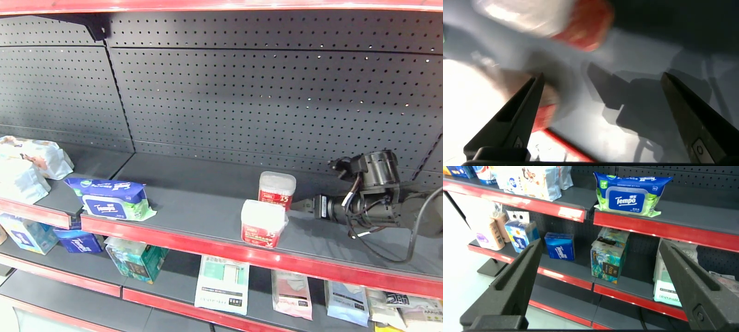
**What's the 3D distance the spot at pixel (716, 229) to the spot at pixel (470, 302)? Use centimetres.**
Around 204cm, point to point.

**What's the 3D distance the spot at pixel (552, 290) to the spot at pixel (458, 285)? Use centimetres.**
Around 131cm, point to point.

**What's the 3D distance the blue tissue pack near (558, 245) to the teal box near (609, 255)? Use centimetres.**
Around 30cm, point to point.

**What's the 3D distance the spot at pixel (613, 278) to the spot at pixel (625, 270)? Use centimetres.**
Around 12cm, point to point.

